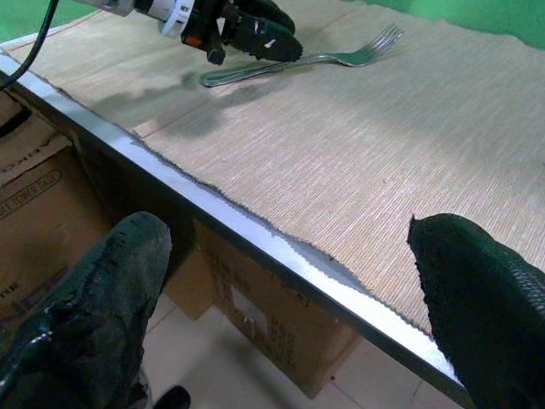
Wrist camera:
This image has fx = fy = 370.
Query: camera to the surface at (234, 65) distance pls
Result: Approx. 13.7 inches.
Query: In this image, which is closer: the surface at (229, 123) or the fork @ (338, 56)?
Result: The surface at (229, 123).
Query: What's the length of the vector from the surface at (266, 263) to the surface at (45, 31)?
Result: Approx. 10.2 inches.
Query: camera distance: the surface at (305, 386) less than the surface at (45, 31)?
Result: No.
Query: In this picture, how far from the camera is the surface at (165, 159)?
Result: Approx. 10.3 inches.
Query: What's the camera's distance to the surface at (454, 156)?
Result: Approx. 10.1 inches.
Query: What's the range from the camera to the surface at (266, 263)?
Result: Approx. 8.4 inches.
